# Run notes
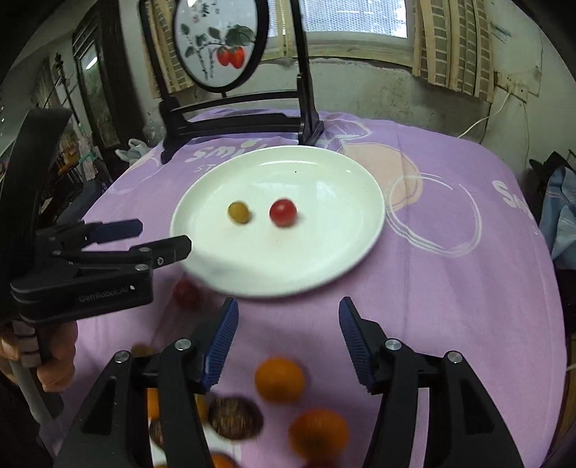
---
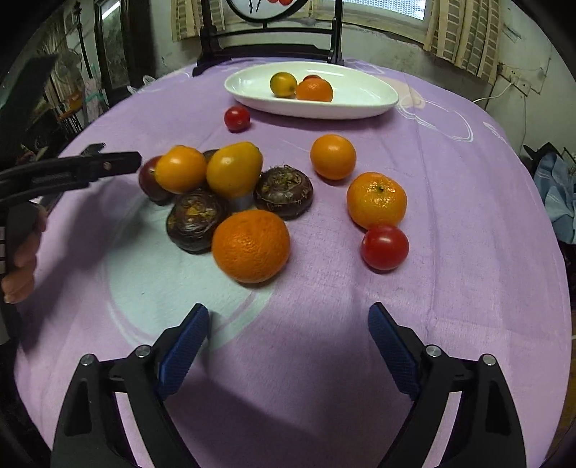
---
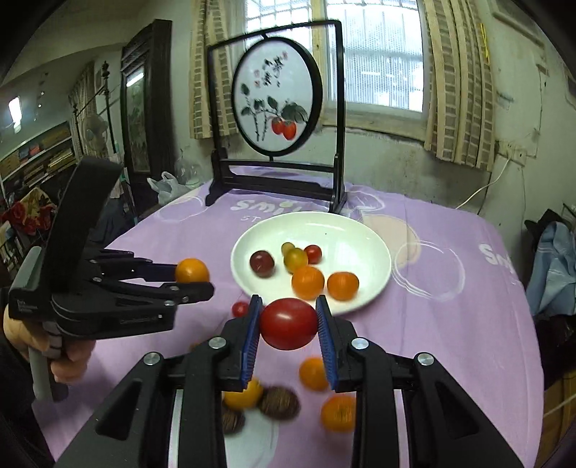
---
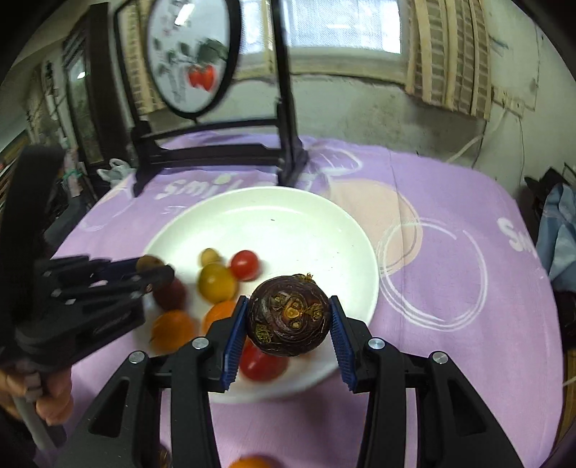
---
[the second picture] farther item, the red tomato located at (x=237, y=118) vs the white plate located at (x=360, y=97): the white plate
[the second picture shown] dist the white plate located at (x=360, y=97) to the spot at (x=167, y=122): 29 cm
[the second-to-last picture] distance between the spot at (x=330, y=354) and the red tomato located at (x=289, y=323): 3 cm
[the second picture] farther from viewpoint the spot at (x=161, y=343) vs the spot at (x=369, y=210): the spot at (x=369, y=210)
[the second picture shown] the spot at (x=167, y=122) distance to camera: 25 cm
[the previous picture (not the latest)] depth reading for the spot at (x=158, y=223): 49 cm
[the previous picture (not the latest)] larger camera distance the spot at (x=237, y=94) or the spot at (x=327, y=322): the spot at (x=237, y=94)
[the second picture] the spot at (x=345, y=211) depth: 16 cm
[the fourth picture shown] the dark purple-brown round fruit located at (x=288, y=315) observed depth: 10 cm
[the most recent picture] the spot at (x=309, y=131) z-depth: 88 cm
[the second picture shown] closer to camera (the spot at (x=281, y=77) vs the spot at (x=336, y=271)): the spot at (x=336, y=271)
